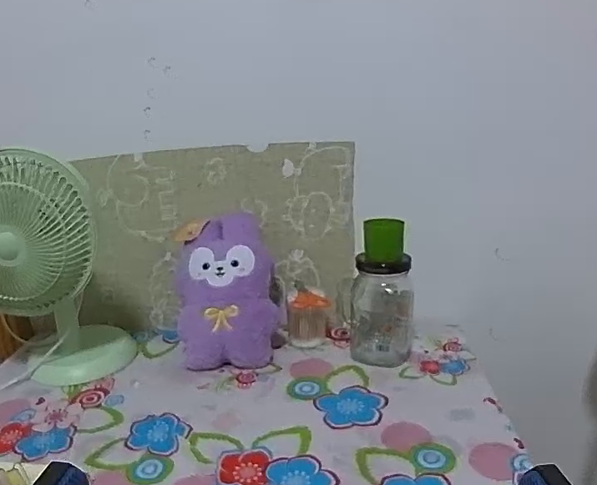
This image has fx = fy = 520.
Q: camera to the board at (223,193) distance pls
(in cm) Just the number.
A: 76.1
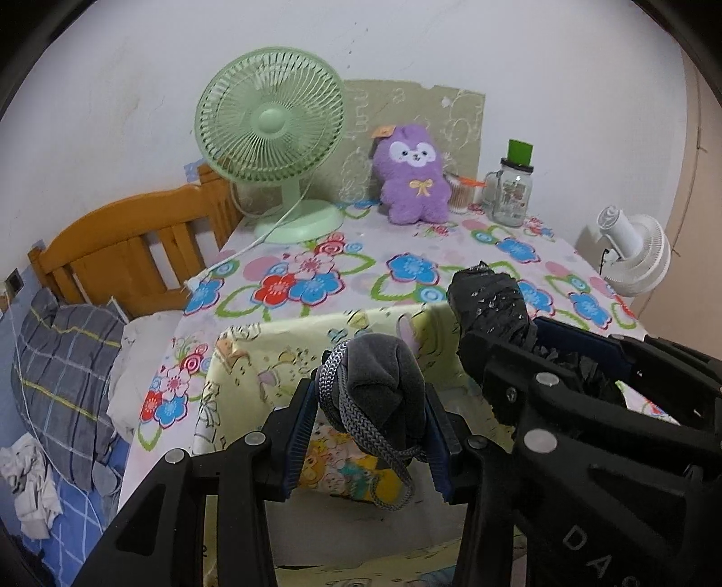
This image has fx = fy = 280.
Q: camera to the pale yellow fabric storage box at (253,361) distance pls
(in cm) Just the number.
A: 17.7
